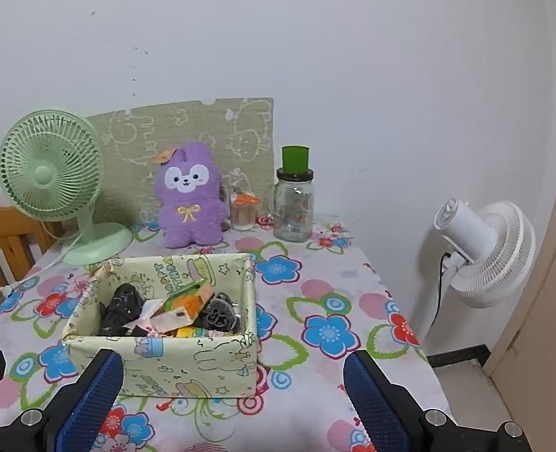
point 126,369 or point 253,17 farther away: point 253,17
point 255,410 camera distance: 11 in
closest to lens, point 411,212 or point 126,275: point 126,275
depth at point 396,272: 34 in
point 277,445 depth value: 10 in
